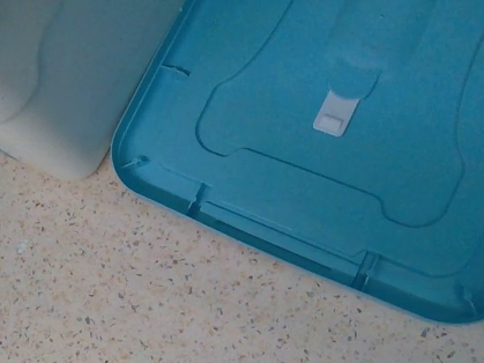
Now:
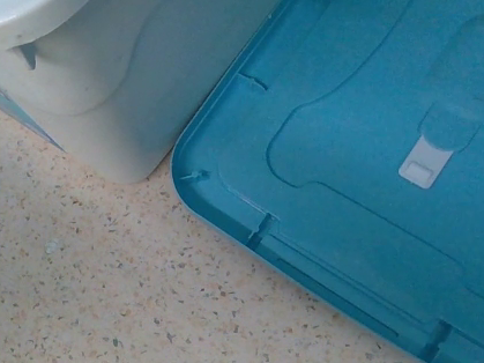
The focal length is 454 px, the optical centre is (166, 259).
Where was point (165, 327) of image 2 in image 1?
[129, 300]
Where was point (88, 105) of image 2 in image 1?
[10, 113]
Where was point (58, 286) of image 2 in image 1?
[32, 280]
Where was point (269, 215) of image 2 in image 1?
[204, 185]
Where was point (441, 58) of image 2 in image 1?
[339, 18]
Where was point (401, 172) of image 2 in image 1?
[315, 126]
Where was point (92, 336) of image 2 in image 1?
[67, 319]
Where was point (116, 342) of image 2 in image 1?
[88, 320]
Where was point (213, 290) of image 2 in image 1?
[166, 260]
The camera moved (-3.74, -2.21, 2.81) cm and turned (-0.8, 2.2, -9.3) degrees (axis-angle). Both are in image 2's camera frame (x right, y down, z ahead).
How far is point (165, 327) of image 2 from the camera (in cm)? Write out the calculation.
Match in image 1: (129, 300)
Lens distortion: small
Without the rotation = (129, 300) rotated by (0.8, -2.2, 9.3) degrees = (106, 286)
Shift in x = 106 - 165 = -59 px
Pixels from centre = 106 - 166 = -60 px
Depth = (focal length × move right - pixels from centre × move ahead) / shift = (454 × (-3.74) - (-60) × 2.81) / (-59) = (-1697.96 - (-168.6)) / (-59) = -1529.36 / (-59) = 25.9 cm
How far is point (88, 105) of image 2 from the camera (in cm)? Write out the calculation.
Match in image 1: (10, 113)
Lens distortion: small
Without the rotation = (10, 113) rotated by (0.8, -2.2, 9.3) degrees = (16, 79)
Shift in x = 16 - 88 = -72 px
Pixels from centre = 16 - 166 = -150 px
Depth = (focal length × move right - pixels from centre × move ahead) / shift = (454 × (-3.74) - (-150) × 2.81) / (-72) = (-1697.96 - (-421.5)) / (-72) = -1276.46 / (-72) = 17.7 cm
